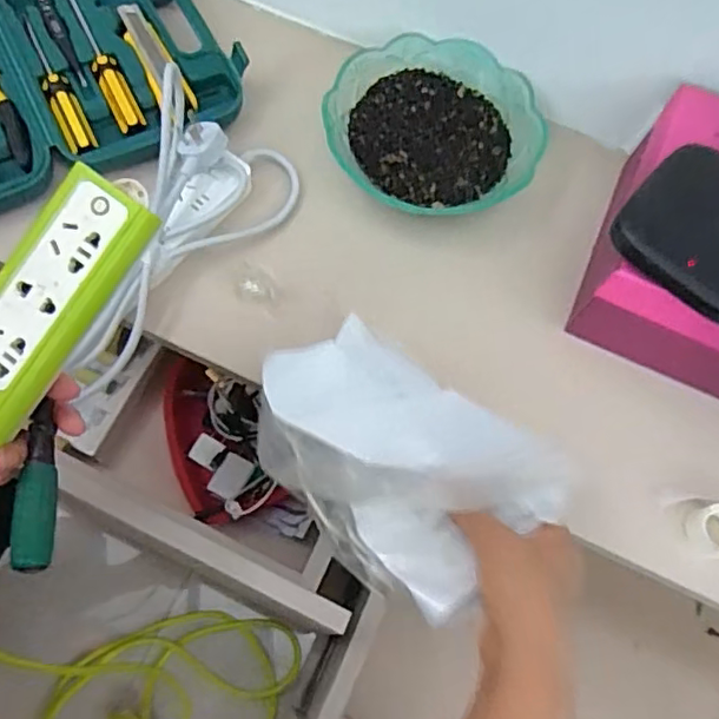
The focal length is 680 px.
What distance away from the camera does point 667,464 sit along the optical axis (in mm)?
543

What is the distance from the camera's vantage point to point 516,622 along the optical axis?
1.281 feet

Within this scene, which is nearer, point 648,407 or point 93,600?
point 648,407

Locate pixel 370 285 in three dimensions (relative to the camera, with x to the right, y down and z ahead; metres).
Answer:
(0.008, -0.060, 0.555)

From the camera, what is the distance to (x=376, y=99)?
2.006 feet

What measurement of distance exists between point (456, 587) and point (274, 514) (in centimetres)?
36.1

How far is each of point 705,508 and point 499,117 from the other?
359 mm

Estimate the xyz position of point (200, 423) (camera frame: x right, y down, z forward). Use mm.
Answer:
(-179, 71, 754)

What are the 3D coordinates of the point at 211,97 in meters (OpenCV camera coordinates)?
(-0.137, -0.242, 0.616)

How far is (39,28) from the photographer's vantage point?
0.608m

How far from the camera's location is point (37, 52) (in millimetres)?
597

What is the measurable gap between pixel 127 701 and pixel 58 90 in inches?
24.96

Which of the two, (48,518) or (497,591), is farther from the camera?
(497,591)

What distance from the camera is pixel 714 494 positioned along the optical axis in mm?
540

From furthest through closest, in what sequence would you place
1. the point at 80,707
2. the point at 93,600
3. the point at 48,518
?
the point at 93,600 > the point at 80,707 > the point at 48,518

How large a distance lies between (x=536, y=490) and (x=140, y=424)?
1.531 feet

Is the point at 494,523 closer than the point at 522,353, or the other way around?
the point at 494,523

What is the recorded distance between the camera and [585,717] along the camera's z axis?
0.681 metres

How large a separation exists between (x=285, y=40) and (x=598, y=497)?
19.77 inches

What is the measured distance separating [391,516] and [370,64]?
402mm

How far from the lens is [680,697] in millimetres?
735

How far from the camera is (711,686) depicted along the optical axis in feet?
2.459

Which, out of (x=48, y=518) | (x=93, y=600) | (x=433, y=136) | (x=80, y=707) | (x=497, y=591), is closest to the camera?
(x=48, y=518)
